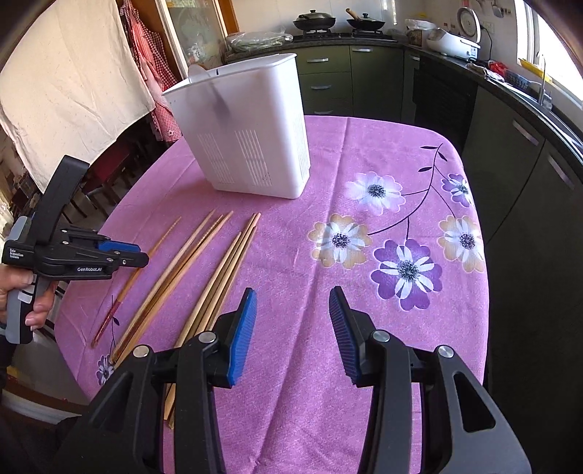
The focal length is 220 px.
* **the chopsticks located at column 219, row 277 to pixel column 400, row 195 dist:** 0.22 metres
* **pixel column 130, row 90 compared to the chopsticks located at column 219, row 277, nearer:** The chopsticks located at column 219, row 277
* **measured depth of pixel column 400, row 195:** 0.24 metres
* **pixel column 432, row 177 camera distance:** 0.25 metres
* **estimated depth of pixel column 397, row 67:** 1.10 metres
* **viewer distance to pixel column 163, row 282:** 0.23 metres
